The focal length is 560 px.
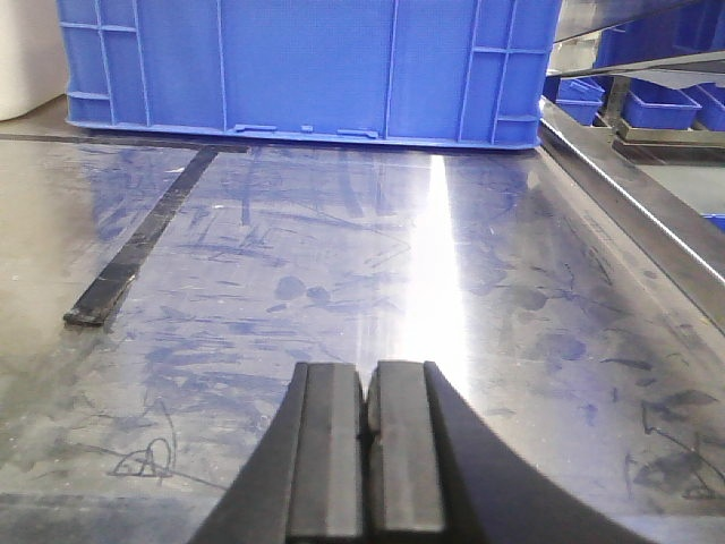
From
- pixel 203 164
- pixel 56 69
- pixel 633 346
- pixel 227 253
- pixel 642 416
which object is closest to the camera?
pixel 642 416

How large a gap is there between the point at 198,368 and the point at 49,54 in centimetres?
46.5

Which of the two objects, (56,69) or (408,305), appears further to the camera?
(56,69)

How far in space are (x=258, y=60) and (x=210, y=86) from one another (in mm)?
46

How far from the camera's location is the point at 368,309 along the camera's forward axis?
10.61 inches

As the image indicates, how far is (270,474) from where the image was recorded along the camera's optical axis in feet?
0.255

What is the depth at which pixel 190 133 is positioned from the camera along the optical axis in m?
0.494

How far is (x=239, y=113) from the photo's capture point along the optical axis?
1.575ft

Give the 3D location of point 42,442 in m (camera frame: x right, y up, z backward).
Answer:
(-0.106, -0.062, -0.188)

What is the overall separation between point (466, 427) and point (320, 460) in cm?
2.3

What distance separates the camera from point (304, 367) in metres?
0.109

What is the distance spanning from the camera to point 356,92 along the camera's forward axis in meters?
0.473

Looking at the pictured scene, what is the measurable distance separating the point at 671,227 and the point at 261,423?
25.9 cm

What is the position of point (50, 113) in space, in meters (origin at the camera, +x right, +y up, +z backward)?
(-0.291, 0.132, -0.527)

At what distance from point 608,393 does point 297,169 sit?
0.935 feet

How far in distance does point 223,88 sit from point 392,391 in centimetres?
41.4

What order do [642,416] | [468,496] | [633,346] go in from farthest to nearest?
[633,346] > [642,416] > [468,496]

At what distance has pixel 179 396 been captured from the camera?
212 millimetres

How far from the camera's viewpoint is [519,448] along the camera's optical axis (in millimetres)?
196

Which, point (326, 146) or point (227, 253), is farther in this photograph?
point (326, 146)

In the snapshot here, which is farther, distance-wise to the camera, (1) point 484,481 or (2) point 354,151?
(2) point 354,151

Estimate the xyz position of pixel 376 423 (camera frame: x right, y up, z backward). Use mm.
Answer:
(2, -28, -93)

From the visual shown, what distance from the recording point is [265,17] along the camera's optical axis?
1.457ft
